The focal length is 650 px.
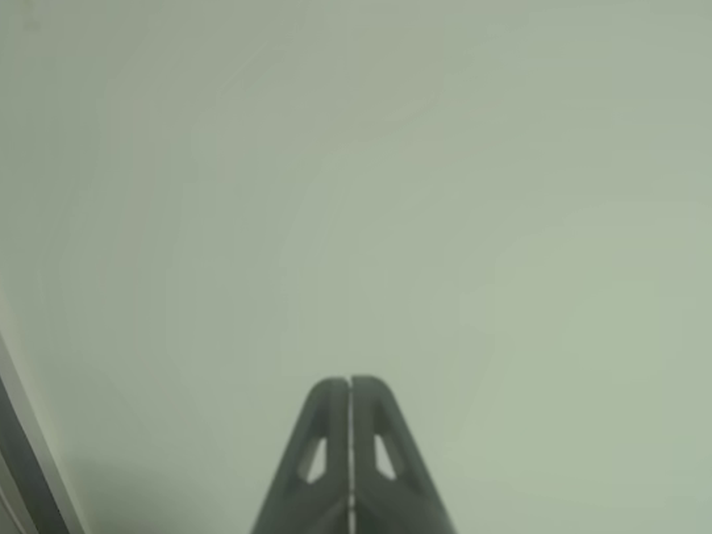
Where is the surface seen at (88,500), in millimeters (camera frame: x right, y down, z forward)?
(-366, 321, 849)

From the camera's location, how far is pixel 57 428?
0.796m

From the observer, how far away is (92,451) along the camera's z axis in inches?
31.92

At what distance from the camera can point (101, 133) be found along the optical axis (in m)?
0.636

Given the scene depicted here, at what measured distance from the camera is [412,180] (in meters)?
0.639

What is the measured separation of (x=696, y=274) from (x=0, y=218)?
72.8 cm

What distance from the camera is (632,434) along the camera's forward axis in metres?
0.751

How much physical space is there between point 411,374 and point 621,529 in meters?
0.377

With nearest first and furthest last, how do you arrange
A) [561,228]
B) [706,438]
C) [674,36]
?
1. [674,36]
2. [561,228]
3. [706,438]

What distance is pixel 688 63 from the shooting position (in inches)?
22.81

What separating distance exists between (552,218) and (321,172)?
23.3cm

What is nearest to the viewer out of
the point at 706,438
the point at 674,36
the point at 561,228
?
the point at 674,36

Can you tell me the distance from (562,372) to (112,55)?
1.851 ft

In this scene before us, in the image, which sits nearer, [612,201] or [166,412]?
[612,201]

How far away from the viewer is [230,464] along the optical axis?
2.641 ft

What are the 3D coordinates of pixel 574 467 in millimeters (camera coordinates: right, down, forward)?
(277, 251, 776)

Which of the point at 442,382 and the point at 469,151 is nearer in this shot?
the point at 469,151

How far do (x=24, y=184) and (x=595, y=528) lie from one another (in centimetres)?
80.1

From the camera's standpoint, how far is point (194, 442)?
79.3 cm

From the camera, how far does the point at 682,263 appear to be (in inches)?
25.90

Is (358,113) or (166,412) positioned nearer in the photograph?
(358,113)

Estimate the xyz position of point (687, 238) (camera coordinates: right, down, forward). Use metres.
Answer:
(0.336, -0.028, 0.647)

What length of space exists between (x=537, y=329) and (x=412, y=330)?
0.448 ft
